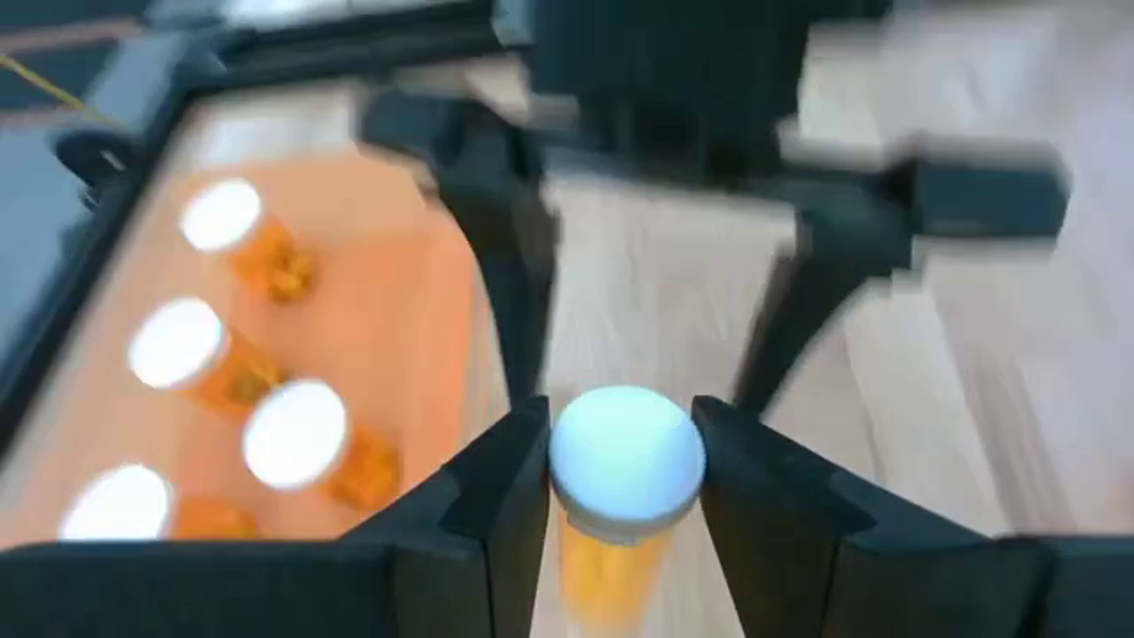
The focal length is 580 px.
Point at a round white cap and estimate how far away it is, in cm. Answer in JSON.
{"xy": [296, 424], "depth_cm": 23.9}
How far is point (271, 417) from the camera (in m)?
0.24
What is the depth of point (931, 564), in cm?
4.5
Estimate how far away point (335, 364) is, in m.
0.33
